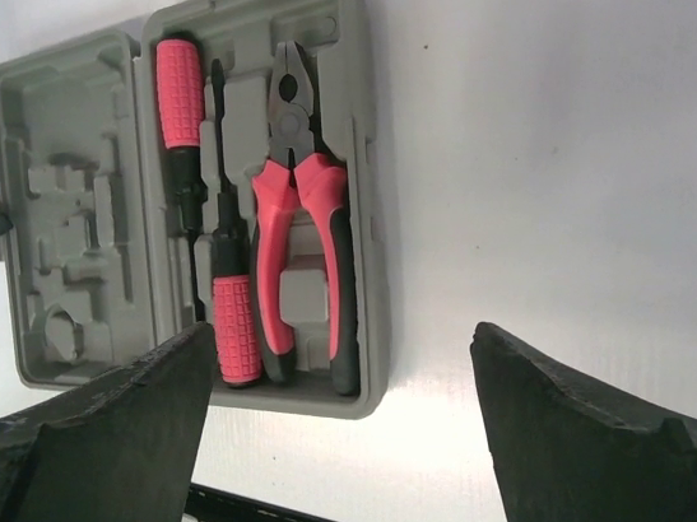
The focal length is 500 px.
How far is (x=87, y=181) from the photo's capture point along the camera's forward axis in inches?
11.96

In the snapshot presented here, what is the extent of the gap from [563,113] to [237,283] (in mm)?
162

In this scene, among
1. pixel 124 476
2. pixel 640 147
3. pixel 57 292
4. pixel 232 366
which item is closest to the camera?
pixel 124 476

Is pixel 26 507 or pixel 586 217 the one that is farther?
pixel 586 217

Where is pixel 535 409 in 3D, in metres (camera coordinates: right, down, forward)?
(0.038, 0.030, 0.099)

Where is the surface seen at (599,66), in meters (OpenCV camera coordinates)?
(0.096, -0.074, 0.190)

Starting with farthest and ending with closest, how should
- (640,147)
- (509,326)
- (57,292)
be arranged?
(57,292) > (509,326) > (640,147)

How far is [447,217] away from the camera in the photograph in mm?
219

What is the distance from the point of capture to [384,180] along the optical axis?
0.757ft

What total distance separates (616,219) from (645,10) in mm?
77

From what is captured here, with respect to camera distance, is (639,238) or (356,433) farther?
(356,433)

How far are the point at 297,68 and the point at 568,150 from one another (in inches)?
4.80

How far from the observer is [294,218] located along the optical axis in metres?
0.24

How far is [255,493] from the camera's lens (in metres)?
0.28

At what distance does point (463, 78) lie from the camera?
213 mm

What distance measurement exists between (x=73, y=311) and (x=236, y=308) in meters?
0.14

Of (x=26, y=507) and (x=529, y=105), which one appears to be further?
(x=529, y=105)

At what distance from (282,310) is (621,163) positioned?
0.15 m

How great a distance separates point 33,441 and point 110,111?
27.3 cm

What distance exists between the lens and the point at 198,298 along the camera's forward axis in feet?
0.86

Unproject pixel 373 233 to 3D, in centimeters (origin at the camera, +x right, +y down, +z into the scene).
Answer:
(1.2, -1.3, 23.4)

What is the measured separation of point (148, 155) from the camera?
0.27m

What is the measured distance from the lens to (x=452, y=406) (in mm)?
223
